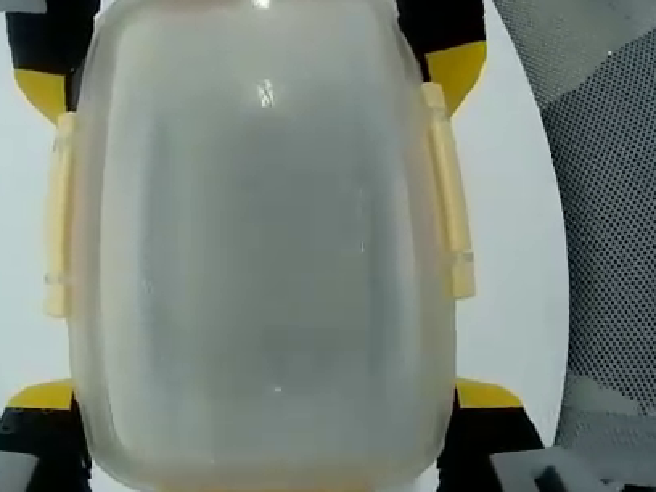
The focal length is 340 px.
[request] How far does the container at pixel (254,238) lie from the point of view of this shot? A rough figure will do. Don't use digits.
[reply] Nine centimetres
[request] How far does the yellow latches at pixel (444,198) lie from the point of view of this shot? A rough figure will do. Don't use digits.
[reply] Ten centimetres
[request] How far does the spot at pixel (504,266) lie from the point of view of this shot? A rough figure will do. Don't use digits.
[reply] Seventeen centimetres
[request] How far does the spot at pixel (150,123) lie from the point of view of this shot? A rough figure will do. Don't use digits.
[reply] Nine centimetres
